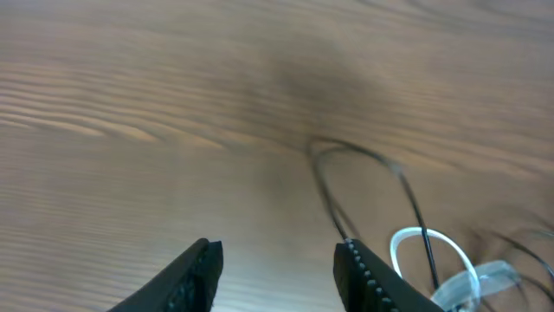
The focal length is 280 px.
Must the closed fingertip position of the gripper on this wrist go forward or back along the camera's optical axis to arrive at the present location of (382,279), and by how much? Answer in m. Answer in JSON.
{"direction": "back", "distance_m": 0.028}

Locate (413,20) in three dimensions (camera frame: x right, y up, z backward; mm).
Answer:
(182, 184, -378)

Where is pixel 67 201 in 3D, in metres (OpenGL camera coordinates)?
(-0.222, -0.047, -0.292)

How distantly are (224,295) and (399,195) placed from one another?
21.2cm

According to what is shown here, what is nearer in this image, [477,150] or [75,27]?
[477,150]

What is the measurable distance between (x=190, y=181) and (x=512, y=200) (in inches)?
14.21

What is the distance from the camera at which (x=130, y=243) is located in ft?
0.93

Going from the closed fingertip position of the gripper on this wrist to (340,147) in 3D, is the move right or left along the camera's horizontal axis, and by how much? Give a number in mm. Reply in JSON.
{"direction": "right", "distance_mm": 71}

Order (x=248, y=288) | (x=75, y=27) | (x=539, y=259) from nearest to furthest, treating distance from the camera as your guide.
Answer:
(x=248, y=288), (x=539, y=259), (x=75, y=27)

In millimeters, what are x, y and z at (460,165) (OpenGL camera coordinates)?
(210, -10, -324)

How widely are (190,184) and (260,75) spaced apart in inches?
6.01

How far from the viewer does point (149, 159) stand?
1.012 ft

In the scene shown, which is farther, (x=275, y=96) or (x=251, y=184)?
(x=275, y=96)

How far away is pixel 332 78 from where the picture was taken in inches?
13.67

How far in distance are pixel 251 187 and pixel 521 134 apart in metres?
0.33

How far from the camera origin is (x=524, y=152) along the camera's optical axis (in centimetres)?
33.2

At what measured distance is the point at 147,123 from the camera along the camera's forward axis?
0.32 meters

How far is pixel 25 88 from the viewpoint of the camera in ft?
1.07

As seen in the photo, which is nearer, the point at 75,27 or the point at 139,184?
the point at 139,184

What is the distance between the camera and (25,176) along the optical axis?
0.30m

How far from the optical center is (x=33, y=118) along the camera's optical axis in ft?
1.04

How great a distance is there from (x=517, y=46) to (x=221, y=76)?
39.4 centimetres

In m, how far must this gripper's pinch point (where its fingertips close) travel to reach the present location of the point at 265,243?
0.20

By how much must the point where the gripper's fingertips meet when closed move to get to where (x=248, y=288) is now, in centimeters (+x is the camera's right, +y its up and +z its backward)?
(-3.0, -9.6, -18.2)

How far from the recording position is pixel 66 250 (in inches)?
10.98

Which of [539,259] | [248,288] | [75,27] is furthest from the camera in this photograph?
[75,27]

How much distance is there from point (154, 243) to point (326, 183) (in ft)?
0.62
